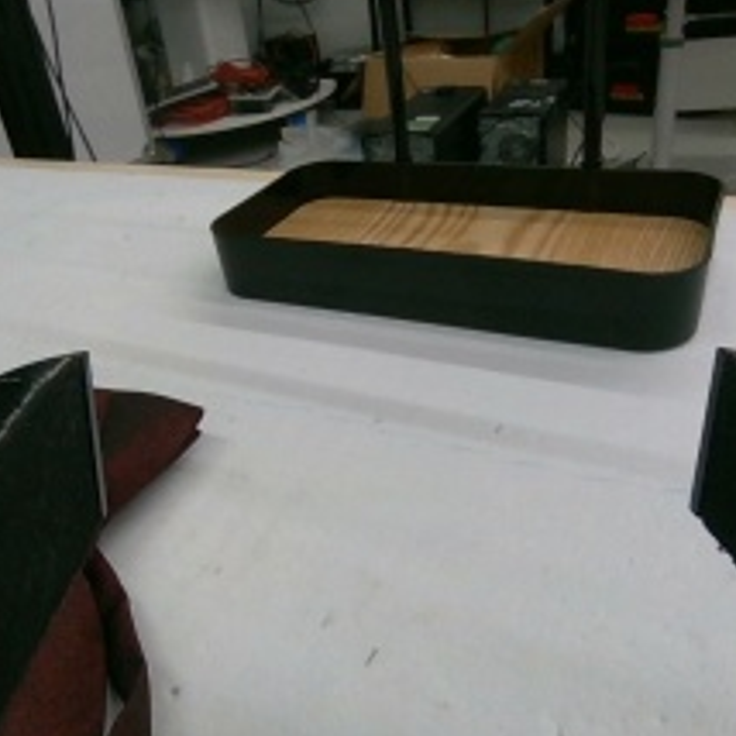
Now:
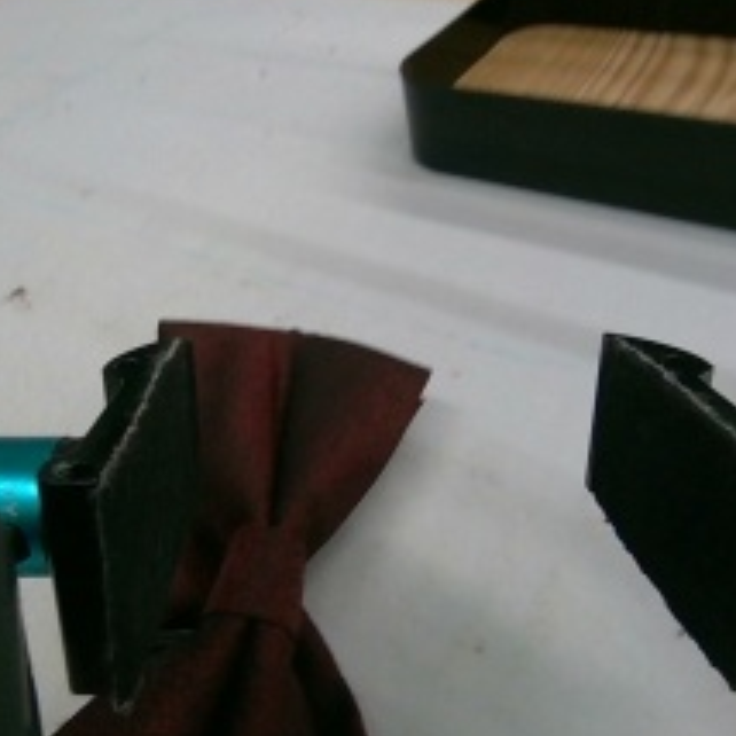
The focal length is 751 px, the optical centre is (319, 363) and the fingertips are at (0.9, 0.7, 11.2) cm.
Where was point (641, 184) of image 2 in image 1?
[372, 294]
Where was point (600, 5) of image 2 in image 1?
[365, 182]
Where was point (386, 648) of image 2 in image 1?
[157, 574]
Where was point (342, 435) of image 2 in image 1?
[134, 443]
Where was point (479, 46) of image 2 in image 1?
[280, 212]
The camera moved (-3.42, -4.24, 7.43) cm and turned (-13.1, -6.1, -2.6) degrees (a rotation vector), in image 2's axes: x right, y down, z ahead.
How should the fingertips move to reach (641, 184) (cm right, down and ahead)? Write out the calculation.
In image 1: (372, 294)
Lens distortion: small
Without the rotation = (372, 294) rotated by (13.1, 6.1, 2.6) degrees = (466, 116)
Disparity in x = 466 - 641 = -175 px
Pixels from centre = 466 - 319 = 147 px
Depth = (focal length * move right - pixels from centre * move ahead) / disparity = (751 * (-3.42) - 147 * 7.43) / (-175) = (-2568.42 - 1092.21) / (-175) = -3660.63 / (-175) = 20.9 cm
Right of the camera = (x - centre x) * depth / focal length = (641 - 319) * 20.9 / 751 = 9.0 cm
Down from the camera = (y - centre y) * depth / focal length = (184 - 363) * 20.9 / 751 = -5.0 cm
Offset = (right, down, depth) - fingertips = (9.0, -5.0, 20.9) - (0.9, 0.7, 11.2) = (8.1, -5.7, 9.7) cm
Is that point where the fingertips would close? no
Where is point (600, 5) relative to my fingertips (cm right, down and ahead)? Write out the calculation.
In image 1: (365, 182)
Lens distortion: small
Without the rotation = (365, 182) rotated by (13.1, 6.1, 2.6) degrees = (467, -13)
Disparity in x = 467 - 600 = -133 px
Pixels from centre = 467 - 319 = 148 px
Depth = (focal length * move right - pixels from centre * move ahead) / disparity = (751 * (-3.42) - 148 * 7.43) / (-133) = (-2568.42 - 1099.64) / (-133) = -3668.06 / (-133) = 27.6 cm
Right of the camera ≈ 10.4 cm
Down from the camera ≈ -13.3 cm
Offset = (right, down, depth) - fingertips = (10.4, -13.3, 27.6) - (0.9, 0.7, 11.2) = (9.5, -14.0, 16.4) cm
Is that point where the fingertips would close? no
